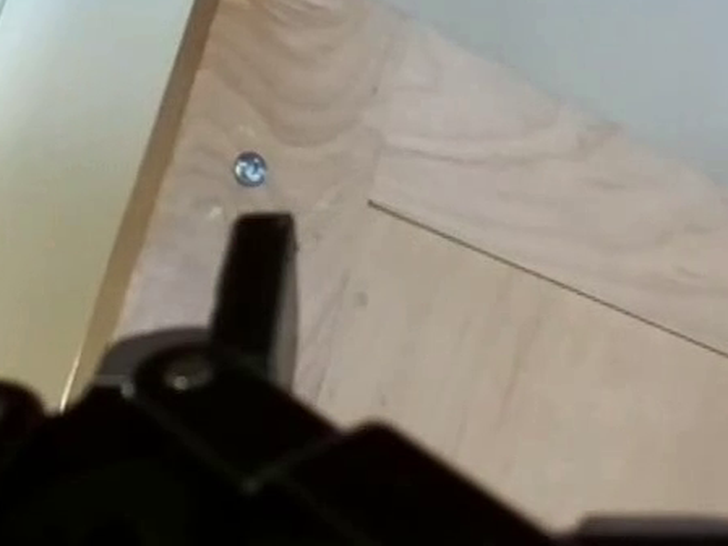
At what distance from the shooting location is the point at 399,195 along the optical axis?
320mm

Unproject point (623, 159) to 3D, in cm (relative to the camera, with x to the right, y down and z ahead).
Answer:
(8.1, -3.5, 36.4)

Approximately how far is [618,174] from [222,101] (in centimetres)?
13.4

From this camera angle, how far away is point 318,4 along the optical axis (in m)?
0.310

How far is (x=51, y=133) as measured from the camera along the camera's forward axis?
148.9 cm

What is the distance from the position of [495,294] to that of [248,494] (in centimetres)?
24.4

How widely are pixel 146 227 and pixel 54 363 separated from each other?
3.628 feet

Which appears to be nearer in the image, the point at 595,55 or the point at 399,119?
the point at 399,119

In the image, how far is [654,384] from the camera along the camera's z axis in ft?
1.199

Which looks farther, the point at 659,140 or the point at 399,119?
the point at 659,140

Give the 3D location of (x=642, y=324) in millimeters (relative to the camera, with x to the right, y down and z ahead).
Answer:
(86, 16, 365)

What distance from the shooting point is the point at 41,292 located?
1.399 metres

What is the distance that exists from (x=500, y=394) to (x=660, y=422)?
0.202 feet

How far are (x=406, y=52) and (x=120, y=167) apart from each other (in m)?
1.101

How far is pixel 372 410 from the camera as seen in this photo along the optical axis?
31.3 centimetres

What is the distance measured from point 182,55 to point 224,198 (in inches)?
1.51

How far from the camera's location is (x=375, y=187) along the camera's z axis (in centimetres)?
31.6

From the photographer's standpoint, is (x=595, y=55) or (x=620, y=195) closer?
(x=620, y=195)

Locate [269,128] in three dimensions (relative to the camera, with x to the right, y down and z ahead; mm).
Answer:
(-24, -37, 300)

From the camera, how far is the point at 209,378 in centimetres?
11.6

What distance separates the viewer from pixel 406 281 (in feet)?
1.051
